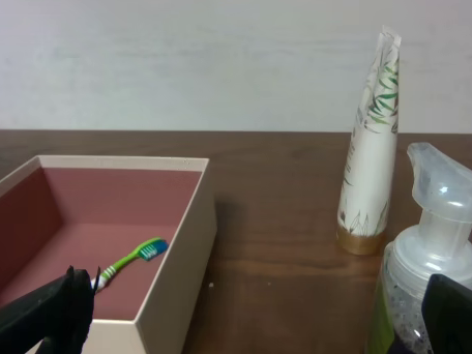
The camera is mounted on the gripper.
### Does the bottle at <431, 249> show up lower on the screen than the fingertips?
no

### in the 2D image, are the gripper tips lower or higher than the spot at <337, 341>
higher

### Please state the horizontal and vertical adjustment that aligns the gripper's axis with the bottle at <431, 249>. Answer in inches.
right 3.3, down 1.1

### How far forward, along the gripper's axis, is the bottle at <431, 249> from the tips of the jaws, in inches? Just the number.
2.4

